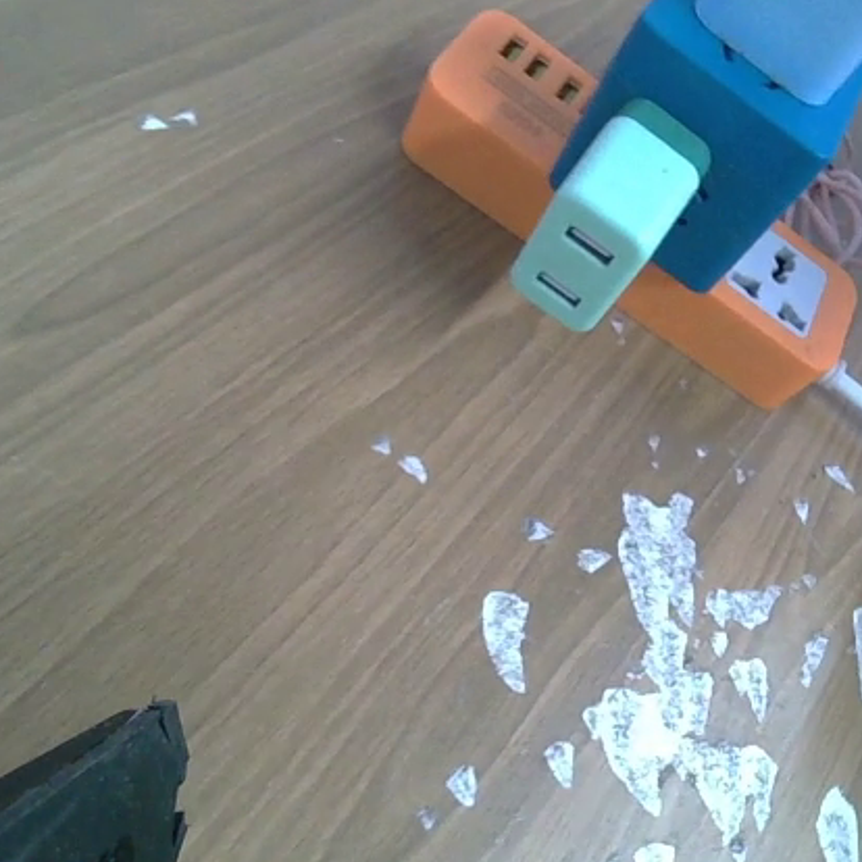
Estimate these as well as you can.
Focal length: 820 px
- What's the left/right, up/down, in/out move that gets the jaws onto the orange power strip at <496, 113> in centimeters?
= 1.7 to the left, 6.2 up, 19.6 forward
- what's the in-plane offset to the plug at <640, 173> from the tool tip's line
Report lengths in centimeters.
= 2.0 to the right, 5.1 up
- Is the blue cube socket at <769, 138> rightward of where the gripper currently is?
= yes
- How deep is the blue cube socket at <769, 138> relative to the fingertips, in the gripper's pointing direction in centimeters? Just the number.
= 14.3
